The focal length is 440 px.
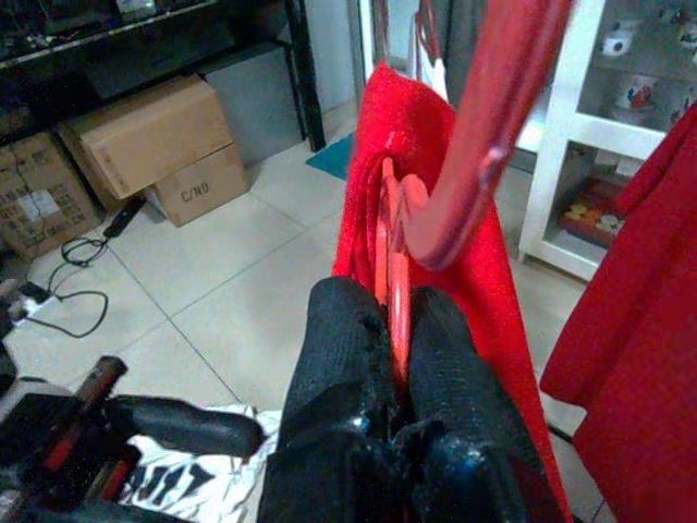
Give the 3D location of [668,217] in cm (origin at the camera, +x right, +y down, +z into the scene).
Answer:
(35.4, -4.4, 48.1)

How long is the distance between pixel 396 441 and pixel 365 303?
0.025 m

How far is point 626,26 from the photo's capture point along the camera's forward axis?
0.794m

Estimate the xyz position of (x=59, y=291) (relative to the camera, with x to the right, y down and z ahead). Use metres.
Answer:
(-0.917, 0.110, 1.385)

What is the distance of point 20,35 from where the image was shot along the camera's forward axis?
3.676 ft

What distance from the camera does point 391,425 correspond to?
0.061 metres

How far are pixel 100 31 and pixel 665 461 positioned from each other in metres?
1.463

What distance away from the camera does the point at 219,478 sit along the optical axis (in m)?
0.880

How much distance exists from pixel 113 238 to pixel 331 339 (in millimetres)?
1693

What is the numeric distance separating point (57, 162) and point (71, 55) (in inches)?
18.51

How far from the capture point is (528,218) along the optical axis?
1.080 m

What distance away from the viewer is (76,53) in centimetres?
111.2

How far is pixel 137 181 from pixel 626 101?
1.320 metres

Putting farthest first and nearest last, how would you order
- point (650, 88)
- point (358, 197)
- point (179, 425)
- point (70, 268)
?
point (70, 268)
point (650, 88)
point (179, 425)
point (358, 197)

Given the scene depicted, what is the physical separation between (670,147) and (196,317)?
1.085 m

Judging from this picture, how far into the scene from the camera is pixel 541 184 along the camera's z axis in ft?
3.309

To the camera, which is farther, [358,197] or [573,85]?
[573,85]

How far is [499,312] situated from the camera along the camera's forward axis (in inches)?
4.98

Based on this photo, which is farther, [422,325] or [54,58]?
[54,58]

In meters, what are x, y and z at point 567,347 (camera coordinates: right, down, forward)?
(0.347, 0.142, 0.688)

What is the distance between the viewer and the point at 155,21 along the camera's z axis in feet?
3.843

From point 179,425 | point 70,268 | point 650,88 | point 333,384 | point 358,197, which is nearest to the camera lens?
point 333,384

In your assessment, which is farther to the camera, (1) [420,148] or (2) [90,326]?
(2) [90,326]
